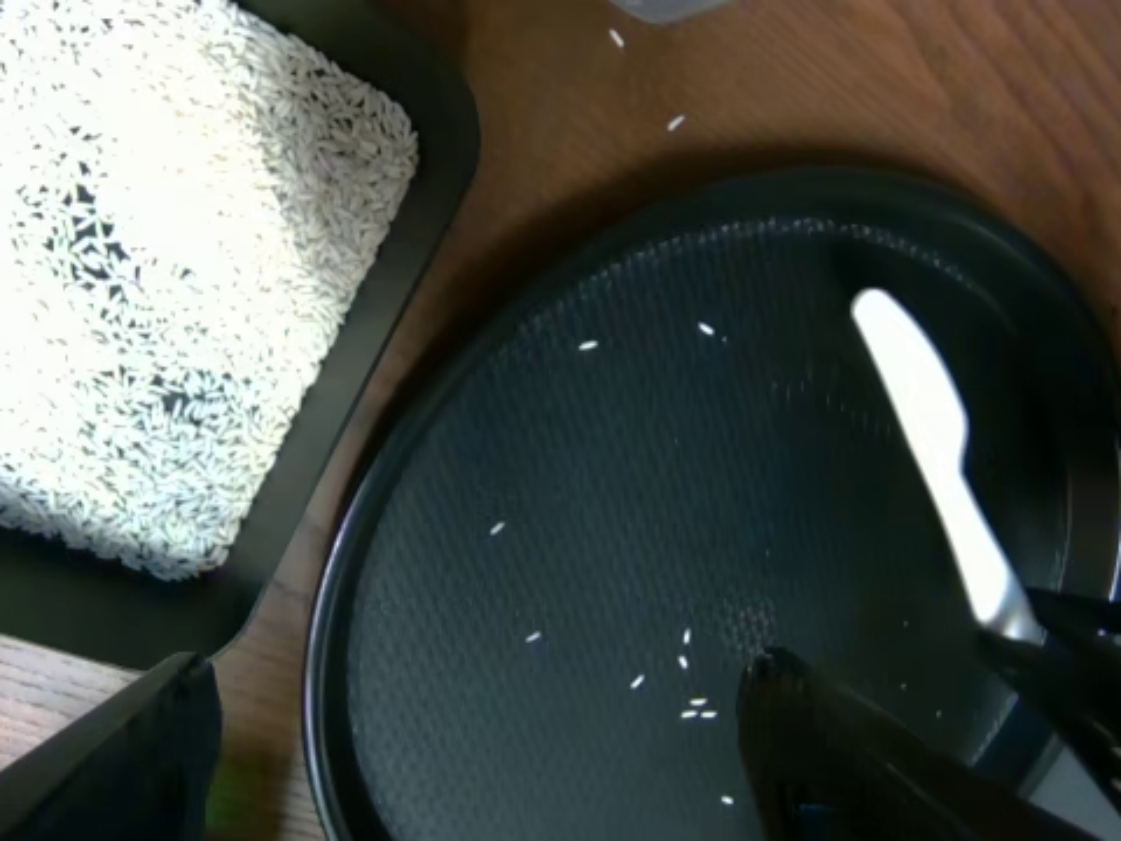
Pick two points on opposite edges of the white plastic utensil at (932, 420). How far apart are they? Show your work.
Physical size ≈ 14.2 cm
Opposite edges: (880, 291), (1021, 642)
Size in the image = √((1021 - 880)² + (642 - 291)²) = 378 px
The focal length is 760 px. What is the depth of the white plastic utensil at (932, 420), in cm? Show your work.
Depth = focal length · physical size / size in the image = 760 · 14.2 / 378 = 28.6 cm
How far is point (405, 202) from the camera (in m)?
0.231
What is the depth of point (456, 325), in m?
0.249
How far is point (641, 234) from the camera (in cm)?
25.2
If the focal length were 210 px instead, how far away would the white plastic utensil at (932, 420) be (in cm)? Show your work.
Depth = focal length · physical size / size in the image = 210 · 14.2 / 378 = 7.9 cm
